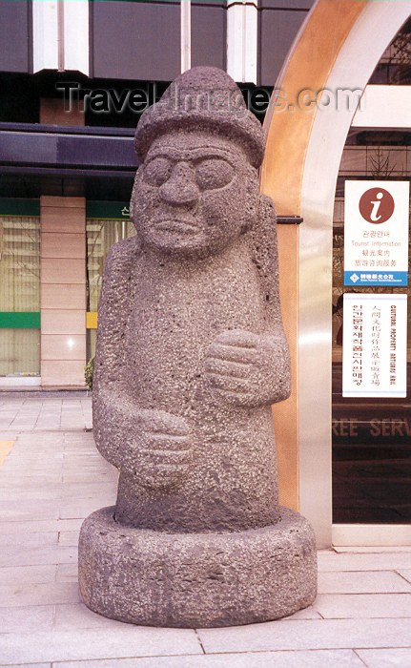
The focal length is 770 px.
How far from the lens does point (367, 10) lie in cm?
495

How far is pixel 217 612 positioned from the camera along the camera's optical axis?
3.52m

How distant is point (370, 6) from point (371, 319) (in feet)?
6.61

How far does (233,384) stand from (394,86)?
258 centimetres

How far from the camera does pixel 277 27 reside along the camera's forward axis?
14891 millimetres

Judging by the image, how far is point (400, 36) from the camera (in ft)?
16.5

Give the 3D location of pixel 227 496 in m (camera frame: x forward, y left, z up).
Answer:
(3.74, -0.11, -0.79)

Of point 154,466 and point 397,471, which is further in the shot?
point 397,471

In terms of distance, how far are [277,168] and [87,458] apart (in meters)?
5.20

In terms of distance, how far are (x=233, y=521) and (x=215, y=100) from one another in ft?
6.87

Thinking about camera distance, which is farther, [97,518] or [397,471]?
[397,471]

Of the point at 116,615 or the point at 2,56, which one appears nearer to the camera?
the point at 116,615

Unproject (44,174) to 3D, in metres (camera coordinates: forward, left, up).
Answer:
(15.07, 3.16, 3.13)

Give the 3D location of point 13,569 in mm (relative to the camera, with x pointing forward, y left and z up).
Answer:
(4617, 1151, -1412)

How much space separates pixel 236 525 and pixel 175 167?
1783 mm

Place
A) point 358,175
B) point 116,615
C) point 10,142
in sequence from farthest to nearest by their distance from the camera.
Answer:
point 10,142
point 358,175
point 116,615

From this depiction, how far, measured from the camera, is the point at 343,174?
507 centimetres

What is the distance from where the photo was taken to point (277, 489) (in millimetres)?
3982

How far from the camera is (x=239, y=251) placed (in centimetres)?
397

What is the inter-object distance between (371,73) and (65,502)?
4275 mm

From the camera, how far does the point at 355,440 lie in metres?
5.09

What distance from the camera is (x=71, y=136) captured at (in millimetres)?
14797

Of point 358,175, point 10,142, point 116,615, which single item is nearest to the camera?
point 116,615
